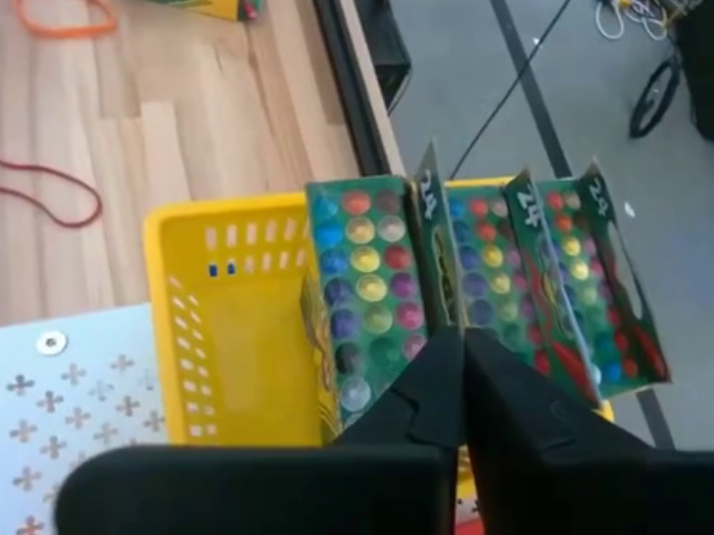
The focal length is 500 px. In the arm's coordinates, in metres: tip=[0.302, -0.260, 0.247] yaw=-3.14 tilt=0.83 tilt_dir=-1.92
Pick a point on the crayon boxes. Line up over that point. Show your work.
Crayon boxes: pixel (448, 314)
Where the gripper would land: (298, 431)
Gap right in the image ≈ 0.002 m
Gap up in the image ≈ 0.012 m
Image right, in the arm's axes = (cos(yaw), sin(yaw)) = (cos(-3.14), sin(-3.14)) = (-1.000, -0.002)
Image up, in the arm's axes = (-sin(yaw), cos(yaw)) = (0.002, -1.000)
Move = gap right * image right + gap up * image up = 0.002 * (-1.000, -0.002) + 0.012 * (0.002, -1.000) = (-0.002, -0.012) m
New position = tip + move = (0.302, -0.260) + (-0.002, -0.012) = (0.300, -0.272) m
Distance to move = sqrt((-0.002)^2 + (-0.012)^2) = 0.012 m
Lined up to begin with (within 0.02 m)? 0.012 < 0.02, so yes
